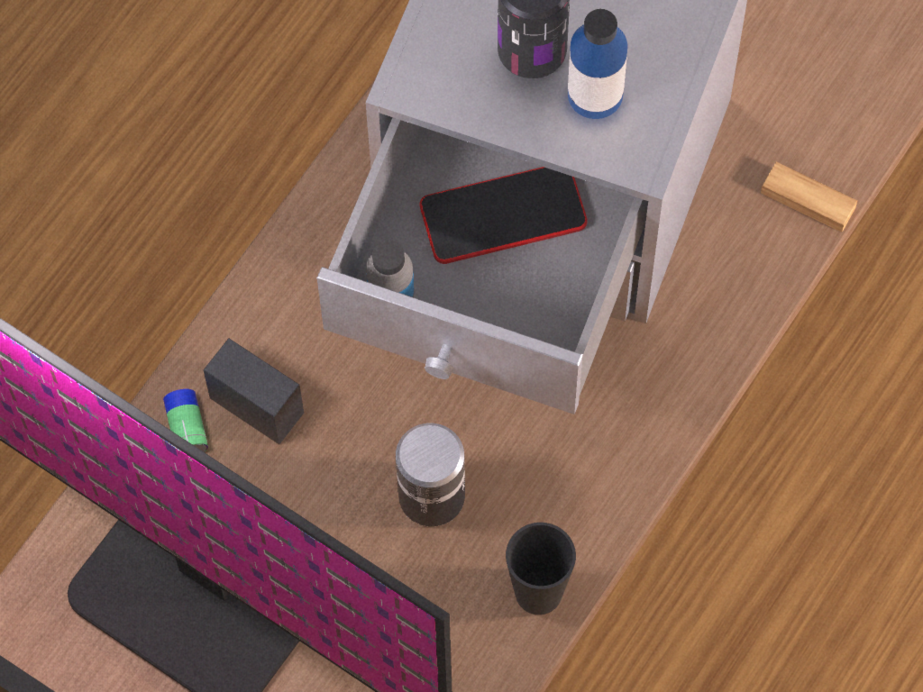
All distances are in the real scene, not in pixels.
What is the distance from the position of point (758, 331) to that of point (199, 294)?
3.556 ft

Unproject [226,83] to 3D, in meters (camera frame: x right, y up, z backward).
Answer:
(-0.319, 0.357, -3.942)

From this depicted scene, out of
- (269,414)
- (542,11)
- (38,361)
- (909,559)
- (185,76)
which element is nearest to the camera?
(38,361)

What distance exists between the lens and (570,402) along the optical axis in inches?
107.46

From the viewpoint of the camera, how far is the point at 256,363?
9.380 ft

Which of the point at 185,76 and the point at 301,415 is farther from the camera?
the point at 185,76

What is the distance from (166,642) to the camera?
2820 millimetres

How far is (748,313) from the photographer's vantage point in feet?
9.72

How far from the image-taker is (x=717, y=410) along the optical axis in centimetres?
292.0

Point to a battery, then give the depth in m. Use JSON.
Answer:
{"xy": [186, 417], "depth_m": 2.886}

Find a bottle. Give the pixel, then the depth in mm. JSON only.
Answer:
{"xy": [597, 66], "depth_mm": 2630}

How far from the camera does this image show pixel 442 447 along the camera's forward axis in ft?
9.11

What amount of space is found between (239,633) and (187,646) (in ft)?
0.17

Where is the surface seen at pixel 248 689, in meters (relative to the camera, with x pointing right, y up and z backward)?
(-0.206, -0.332, -2.801)

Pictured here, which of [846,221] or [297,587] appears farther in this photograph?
[846,221]

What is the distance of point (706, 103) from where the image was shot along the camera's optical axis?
2.80 metres

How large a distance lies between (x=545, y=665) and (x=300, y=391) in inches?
14.24

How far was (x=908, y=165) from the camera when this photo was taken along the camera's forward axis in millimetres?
3887

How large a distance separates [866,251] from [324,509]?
3.949 feet
